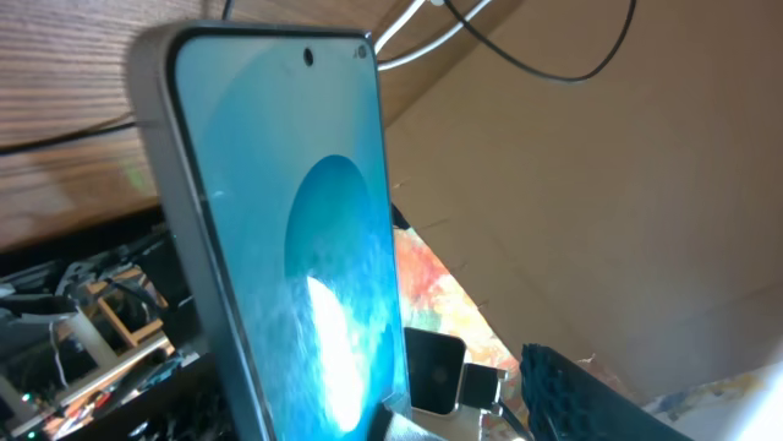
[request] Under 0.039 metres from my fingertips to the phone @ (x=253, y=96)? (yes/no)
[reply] No
